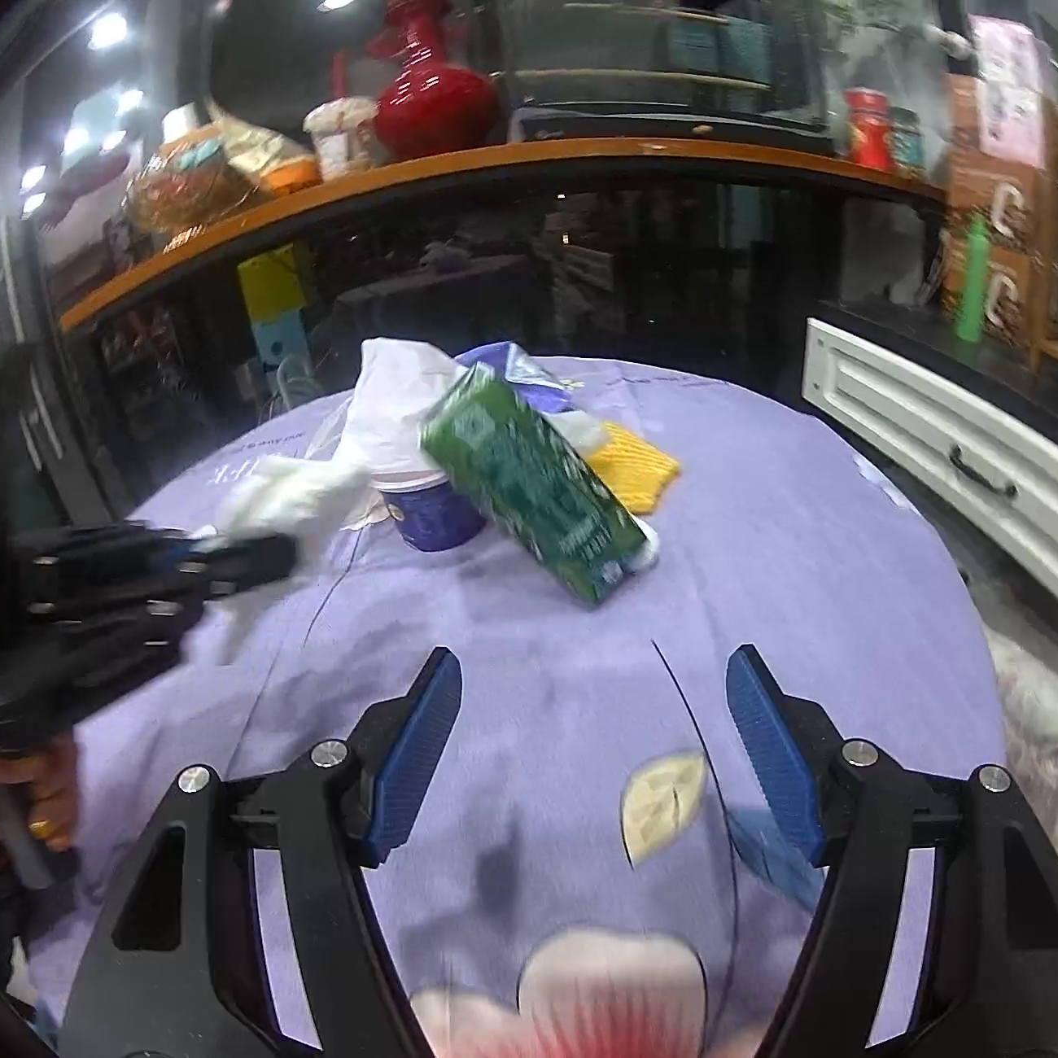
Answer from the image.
[INFO] the green carton_width: 1.8 inches.
[INFO] depth to the green carton: 7.8 inches.
